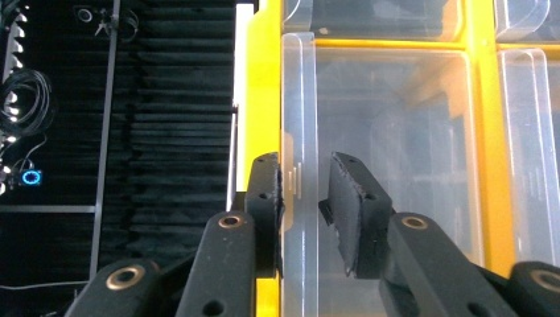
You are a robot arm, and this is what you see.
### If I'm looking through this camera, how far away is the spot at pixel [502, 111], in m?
About 0.122 m.

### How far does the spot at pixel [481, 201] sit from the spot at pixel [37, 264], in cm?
About 249.2 cm.

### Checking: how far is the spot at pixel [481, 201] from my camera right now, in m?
About 0.120 m.

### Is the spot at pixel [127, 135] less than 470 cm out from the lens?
Yes.

